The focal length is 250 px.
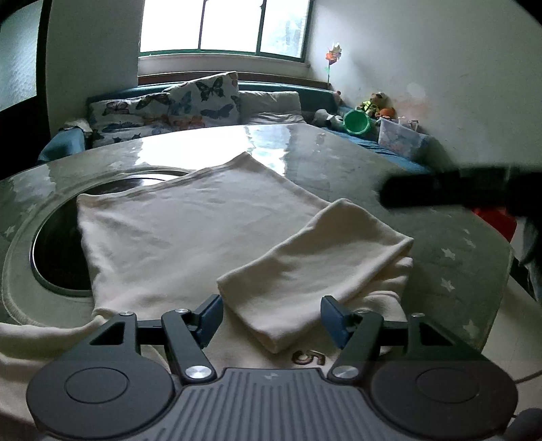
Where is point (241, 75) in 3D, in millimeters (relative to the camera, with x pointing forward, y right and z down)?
(2047, -305, -1569)

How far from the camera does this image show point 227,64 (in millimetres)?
2194

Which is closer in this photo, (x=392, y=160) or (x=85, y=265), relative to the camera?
(x=85, y=265)

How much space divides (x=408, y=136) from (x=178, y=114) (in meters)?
1.752

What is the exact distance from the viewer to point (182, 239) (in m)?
0.243

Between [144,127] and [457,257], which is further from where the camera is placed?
[144,127]

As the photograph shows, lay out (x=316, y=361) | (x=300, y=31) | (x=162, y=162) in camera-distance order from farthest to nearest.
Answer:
(x=300, y=31) > (x=162, y=162) > (x=316, y=361)

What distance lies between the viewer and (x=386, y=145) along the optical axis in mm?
1874

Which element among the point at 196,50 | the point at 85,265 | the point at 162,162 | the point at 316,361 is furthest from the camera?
the point at 196,50

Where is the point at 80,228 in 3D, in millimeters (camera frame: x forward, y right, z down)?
(224, -219, -11)

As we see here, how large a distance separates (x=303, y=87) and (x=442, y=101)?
1315mm

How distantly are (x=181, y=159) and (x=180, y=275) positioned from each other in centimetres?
27.9

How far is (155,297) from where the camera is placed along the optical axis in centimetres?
18.1

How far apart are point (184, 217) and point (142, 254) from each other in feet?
0.236

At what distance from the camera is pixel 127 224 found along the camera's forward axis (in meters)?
0.250

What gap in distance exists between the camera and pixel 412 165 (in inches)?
64.60

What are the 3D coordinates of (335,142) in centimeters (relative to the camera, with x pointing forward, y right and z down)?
(61.5, 16.4, -25.0)

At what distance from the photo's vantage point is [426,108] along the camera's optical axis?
1.644 meters

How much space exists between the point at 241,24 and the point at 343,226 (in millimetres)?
3009

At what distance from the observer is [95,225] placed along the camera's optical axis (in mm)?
238

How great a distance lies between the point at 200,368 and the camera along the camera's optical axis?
65 mm

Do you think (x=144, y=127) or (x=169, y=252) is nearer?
(x=169, y=252)

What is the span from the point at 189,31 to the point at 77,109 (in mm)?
1453
